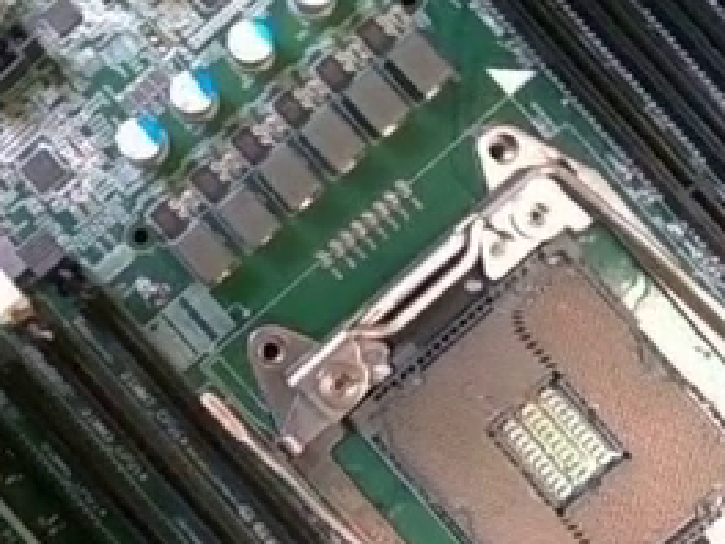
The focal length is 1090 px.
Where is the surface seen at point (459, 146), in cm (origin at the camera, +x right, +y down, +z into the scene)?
(1.7, -2.3, 20.8)

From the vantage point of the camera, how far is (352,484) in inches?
7.91

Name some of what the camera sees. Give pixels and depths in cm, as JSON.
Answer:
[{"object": "empty silver processor socket", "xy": [558, 424], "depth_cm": 20.7}]

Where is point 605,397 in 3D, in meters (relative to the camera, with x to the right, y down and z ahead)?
(0.043, 0.023, 0.207)

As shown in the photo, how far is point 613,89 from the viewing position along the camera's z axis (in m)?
0.206

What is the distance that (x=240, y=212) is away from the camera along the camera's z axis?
0.643ft

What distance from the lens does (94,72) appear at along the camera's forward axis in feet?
0.660

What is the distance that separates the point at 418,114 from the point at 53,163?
68 millimetres

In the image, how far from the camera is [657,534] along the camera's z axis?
205 millimetres

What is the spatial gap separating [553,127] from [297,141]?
47 mm

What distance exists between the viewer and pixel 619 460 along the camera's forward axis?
205 mm

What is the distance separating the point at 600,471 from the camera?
20.6cm

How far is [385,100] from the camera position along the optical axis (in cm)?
20.0

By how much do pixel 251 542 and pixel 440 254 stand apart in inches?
2.48

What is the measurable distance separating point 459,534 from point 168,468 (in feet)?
0.180
